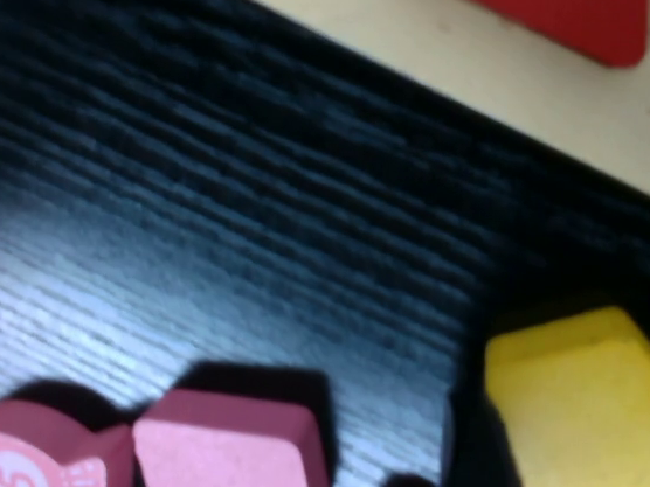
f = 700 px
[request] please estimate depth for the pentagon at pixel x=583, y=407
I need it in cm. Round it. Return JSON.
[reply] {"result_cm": 11}
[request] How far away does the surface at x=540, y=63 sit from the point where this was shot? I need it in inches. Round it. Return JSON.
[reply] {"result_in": 4}
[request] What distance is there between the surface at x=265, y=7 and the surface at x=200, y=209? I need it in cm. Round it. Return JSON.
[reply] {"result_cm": 4}
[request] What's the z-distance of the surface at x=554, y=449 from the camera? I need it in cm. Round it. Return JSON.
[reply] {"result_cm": 11}
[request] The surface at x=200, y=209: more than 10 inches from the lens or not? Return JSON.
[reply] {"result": false}
